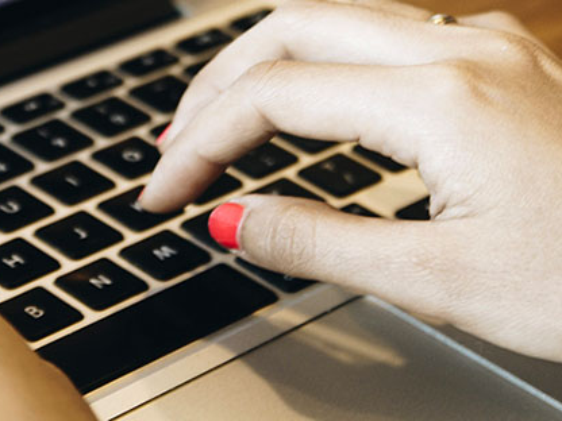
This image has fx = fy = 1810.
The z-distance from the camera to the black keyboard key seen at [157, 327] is 0.50 m.
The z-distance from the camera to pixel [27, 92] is 0.60 m.
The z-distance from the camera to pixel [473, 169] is 0.48 m.
